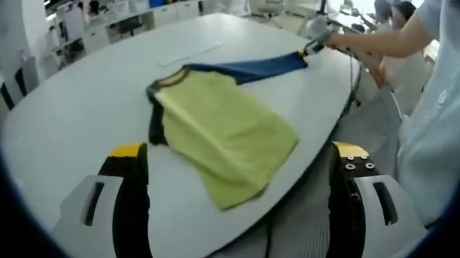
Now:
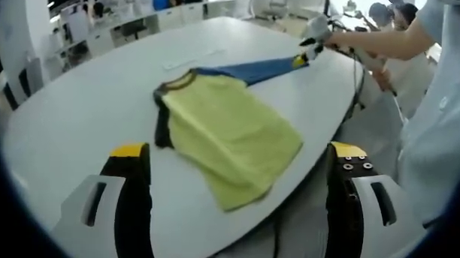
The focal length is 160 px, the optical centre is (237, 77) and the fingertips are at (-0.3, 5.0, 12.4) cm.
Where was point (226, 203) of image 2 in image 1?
[223, 201]
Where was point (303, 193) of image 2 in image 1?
[299, 190]
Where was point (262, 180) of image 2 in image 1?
[258, 177]
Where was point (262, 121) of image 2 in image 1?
[257, 118]
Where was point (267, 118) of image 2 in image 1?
[262, 115]
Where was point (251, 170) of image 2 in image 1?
[247, 167]
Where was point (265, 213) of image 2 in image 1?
[262, 211]
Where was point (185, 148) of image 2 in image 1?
[179, 145]
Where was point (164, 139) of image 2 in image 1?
[159, 136]
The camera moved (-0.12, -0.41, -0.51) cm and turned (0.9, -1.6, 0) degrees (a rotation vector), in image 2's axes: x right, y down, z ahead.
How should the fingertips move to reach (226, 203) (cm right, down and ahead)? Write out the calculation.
Same point in image 1: (223, 201)
Lens distortion: too large to triangulate
Estimated depth ≈ 21.2 cm
Right of the camera ≈ -1.8 cm
Down from the camera ≈ 21.7 cm
Offset = (right, down, depth) − fingertips = (-1.8, 21.7, 21.2) − (-0.3, 5.0, 12.4) = (-1.5, 16.7, 8.8) cm
Between the fingers? no
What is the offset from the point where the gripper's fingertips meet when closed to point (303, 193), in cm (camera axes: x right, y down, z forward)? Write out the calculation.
Same point in image 1: (299, 190)
Lens distortion: too large to triangulate
Estimated depth ≈ 22.7 cm
Right of the camera ≈ 12.7 cm
Down from the camera ≈ 22.1 cm
Offset = (right, down, depth) − fingertips = (12.7, 22.1, 22.7) − (-0.3, 5.0, 12.4) = (13.0, 17.1, 10.3) cm
Between the fingers? no
